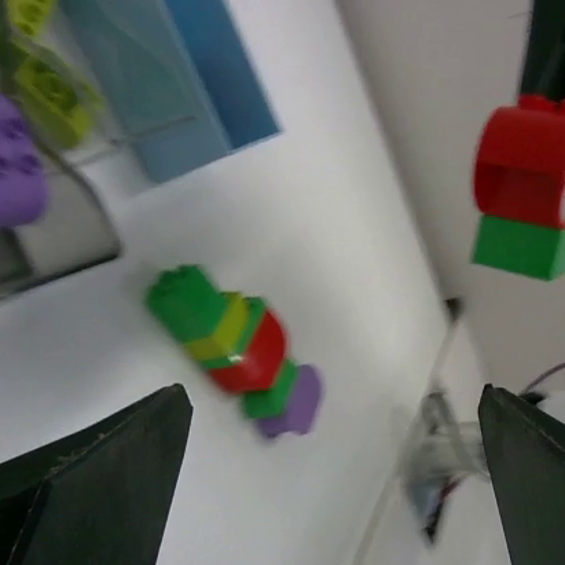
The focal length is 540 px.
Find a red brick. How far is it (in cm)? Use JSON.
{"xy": [535, 151], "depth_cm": 17.5}
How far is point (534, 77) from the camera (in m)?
0.235
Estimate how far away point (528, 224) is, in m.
0.194
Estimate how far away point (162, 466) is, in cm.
13.1
